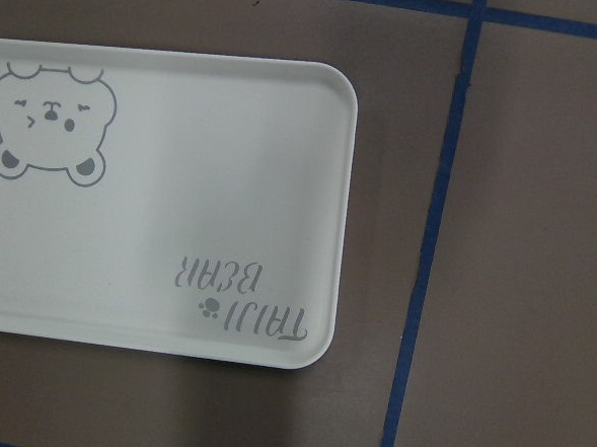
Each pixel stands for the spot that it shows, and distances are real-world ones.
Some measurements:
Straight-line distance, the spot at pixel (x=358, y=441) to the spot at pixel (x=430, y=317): 4 inches.
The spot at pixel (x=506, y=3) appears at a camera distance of 13 inches.
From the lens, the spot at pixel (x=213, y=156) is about 14 inches away.
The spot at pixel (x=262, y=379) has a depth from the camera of 14 inches.
